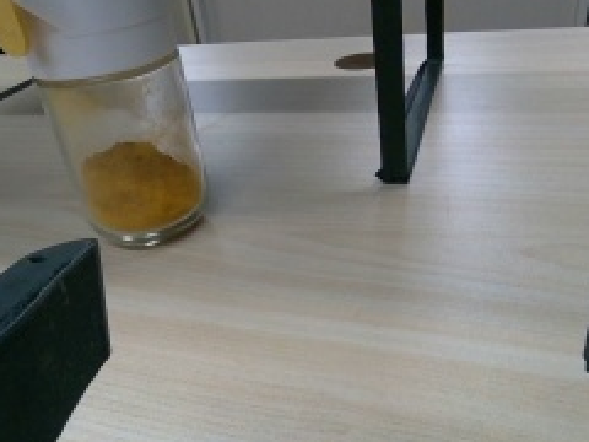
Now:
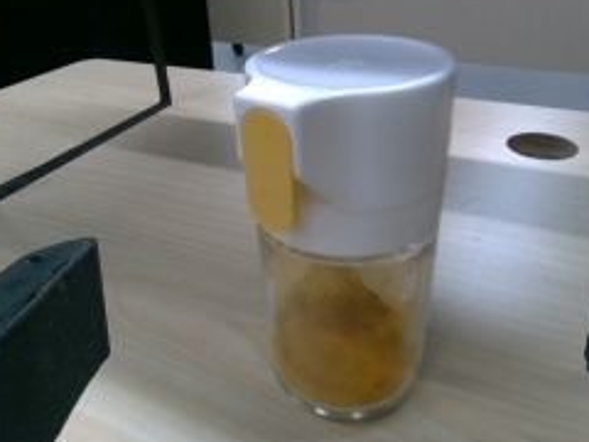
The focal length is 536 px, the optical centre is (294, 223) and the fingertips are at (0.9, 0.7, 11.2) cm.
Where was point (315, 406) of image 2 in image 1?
[119, 236]
